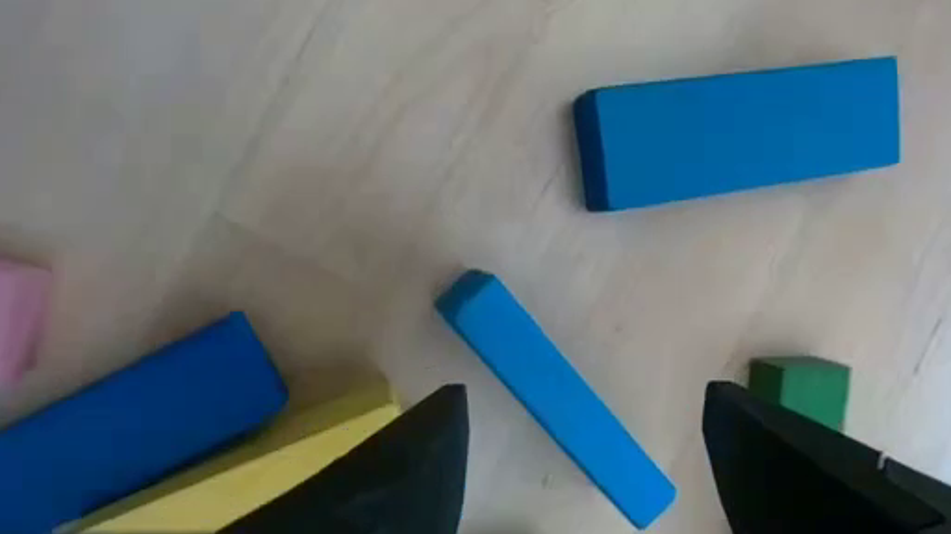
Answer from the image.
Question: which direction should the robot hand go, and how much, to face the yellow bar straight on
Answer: left by 7.8cm; down by 2.4cm

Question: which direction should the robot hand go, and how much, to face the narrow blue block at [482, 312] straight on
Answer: left by 2.0cm; up by 0.8cm

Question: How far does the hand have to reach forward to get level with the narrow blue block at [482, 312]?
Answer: about 3.6cm

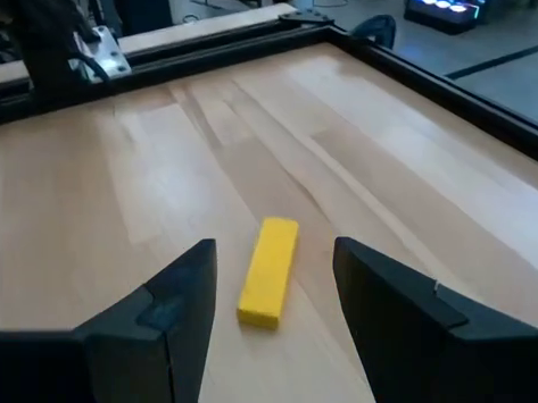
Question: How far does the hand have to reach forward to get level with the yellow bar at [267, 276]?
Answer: about 10.4cm

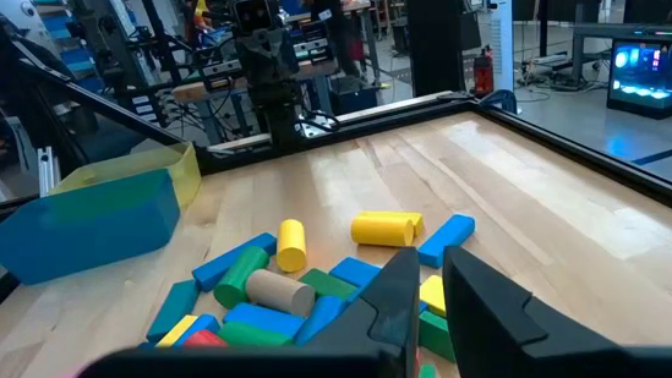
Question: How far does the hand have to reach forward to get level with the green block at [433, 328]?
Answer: about 13.5cm

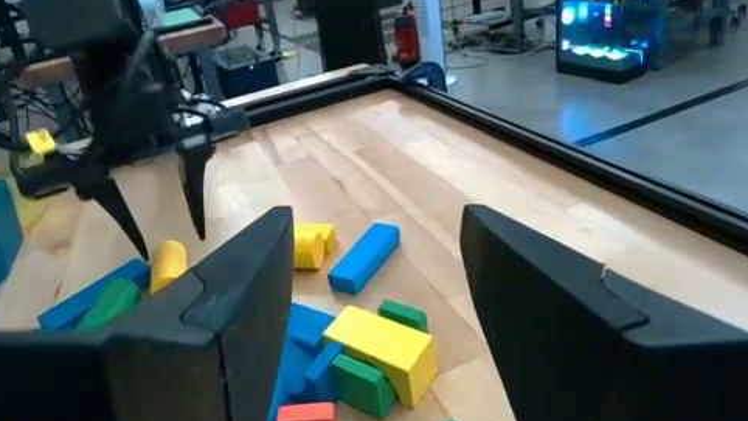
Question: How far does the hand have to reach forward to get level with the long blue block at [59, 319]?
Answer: about 22.3cm

